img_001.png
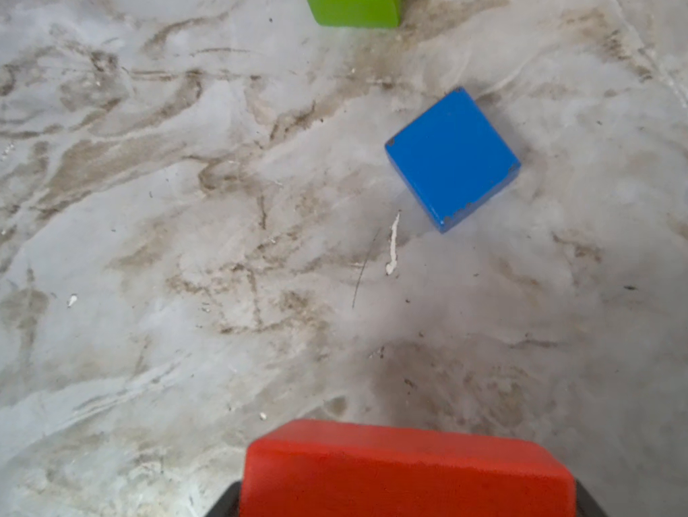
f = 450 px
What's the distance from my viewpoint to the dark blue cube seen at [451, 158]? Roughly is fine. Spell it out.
Five inches
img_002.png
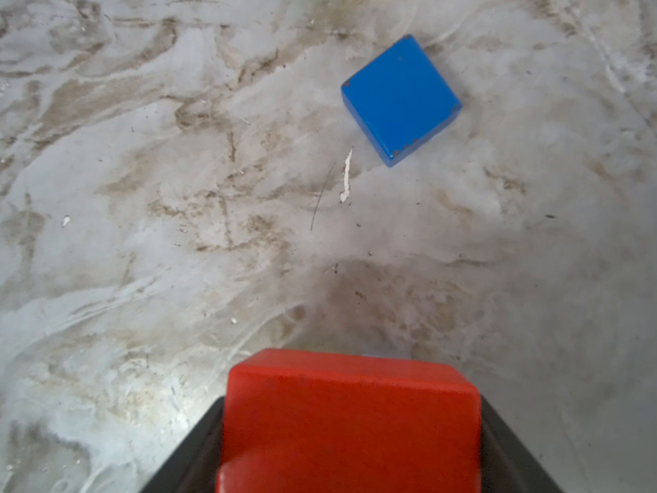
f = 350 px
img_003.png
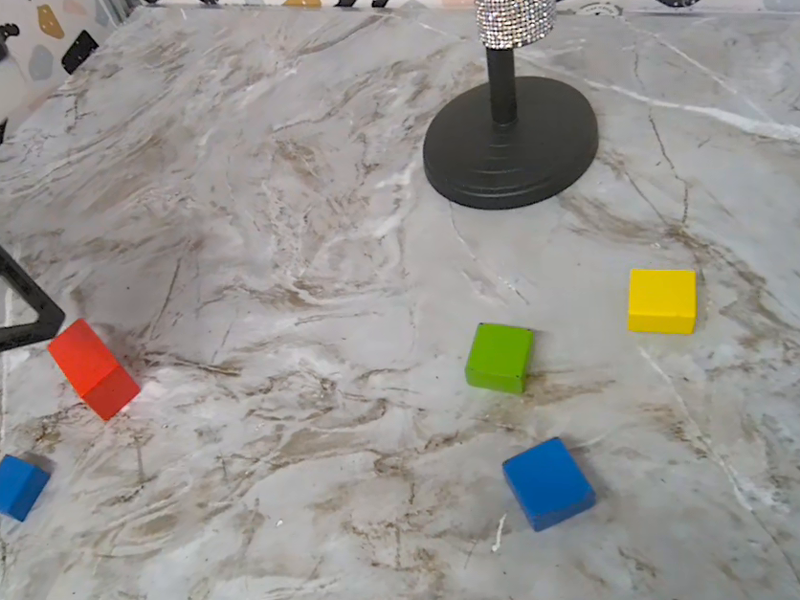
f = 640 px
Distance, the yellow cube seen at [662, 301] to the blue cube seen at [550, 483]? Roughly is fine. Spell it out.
Four inches
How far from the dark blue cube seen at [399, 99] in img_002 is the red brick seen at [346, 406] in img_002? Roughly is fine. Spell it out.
Three inches
